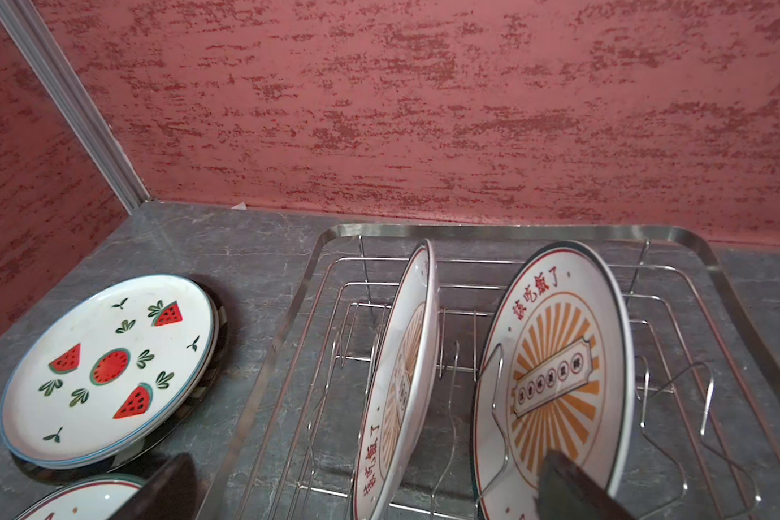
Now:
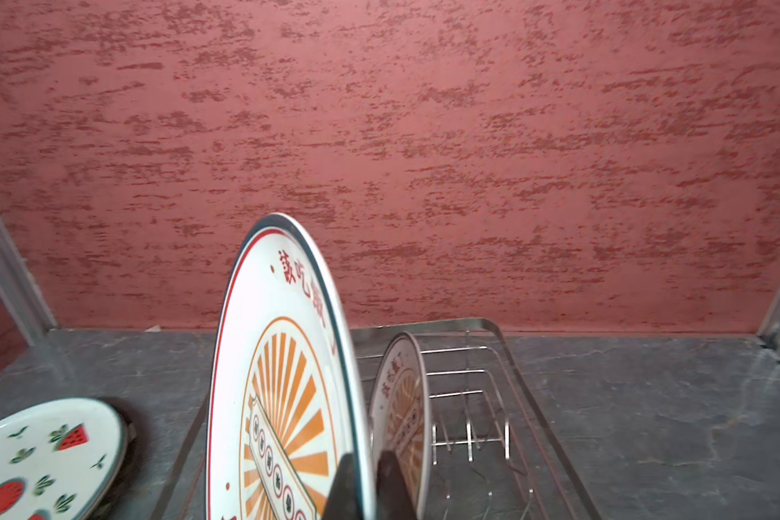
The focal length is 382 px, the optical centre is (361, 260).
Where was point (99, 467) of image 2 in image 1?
[194, 348]
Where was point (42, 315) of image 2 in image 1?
[135, 185]
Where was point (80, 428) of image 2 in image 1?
[174, 306]
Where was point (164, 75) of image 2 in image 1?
out of view
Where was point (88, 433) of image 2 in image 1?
[182, 312]
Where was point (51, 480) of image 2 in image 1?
[151, 355]
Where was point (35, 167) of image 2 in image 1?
[100, 13]
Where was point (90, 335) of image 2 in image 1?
[180, 209]
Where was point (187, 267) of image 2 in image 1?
[271, 138]
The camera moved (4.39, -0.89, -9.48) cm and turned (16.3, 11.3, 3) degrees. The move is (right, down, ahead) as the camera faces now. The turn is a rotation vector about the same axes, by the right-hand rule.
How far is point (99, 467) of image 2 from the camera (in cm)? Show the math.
Match in image 1: (194, 348)
Lens distortion: small, but non-square pixels can throw off triangulation
Estimated depth: about 41.0 cm
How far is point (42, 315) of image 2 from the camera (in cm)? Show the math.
Match in image 1: (135, 185)
Lens distortion: small
With the camera's turn undone = (135, 185) rotated by (-16.3, -11.3, -3) degrees = (20, 308)
Shift in x = 20 - 42 = -22 px
Pixels from centre = 20 - 361 = -341 px
Depth = (focal length * move right - pixels from centre * move ahead) / shift = (382 * 4.39 - (-341) * (-9.48)) / (-22) = (1676.98 - 3232.68) / (-22) = -1555.7 / (-22) = 70.7 cm
